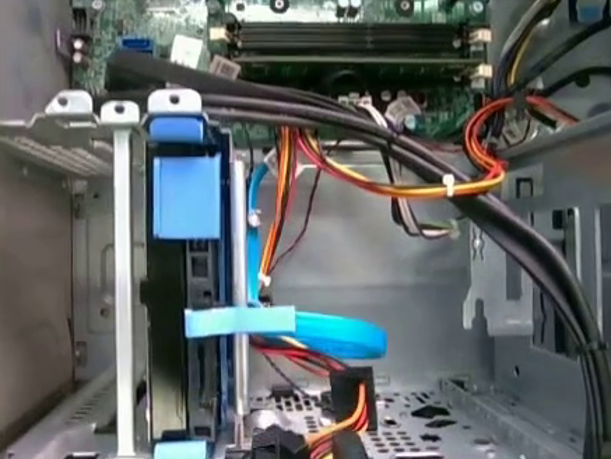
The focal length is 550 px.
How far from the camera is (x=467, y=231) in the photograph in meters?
0.293

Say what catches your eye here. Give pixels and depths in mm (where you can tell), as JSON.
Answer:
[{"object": "grey metal drive cage", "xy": [58, 300], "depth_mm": 287}, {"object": "light blue ribbon cable", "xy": [304, 332]}, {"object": "disk", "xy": [167, 363], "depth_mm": 180}]

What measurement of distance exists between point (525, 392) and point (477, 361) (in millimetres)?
46

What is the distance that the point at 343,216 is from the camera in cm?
34.2

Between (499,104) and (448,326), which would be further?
(448,326)

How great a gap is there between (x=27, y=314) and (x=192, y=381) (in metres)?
0.108

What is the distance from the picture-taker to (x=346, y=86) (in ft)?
0.995

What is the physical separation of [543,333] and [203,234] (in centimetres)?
24.0

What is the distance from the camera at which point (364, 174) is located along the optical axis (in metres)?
0.344

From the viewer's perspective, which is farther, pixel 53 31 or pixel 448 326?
pixel 448 326

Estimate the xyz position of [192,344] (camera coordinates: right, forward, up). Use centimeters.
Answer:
(-3.8, 18.1, -3.8)

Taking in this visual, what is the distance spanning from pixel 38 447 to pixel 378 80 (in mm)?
246

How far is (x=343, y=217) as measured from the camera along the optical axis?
342 mm

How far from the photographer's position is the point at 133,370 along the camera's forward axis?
0.587ft

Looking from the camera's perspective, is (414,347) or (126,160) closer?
(126,160)

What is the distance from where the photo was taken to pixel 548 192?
27.5 cm

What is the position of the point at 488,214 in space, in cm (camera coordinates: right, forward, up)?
(8.1, 24.8, 0.6)

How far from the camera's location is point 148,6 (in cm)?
31.6
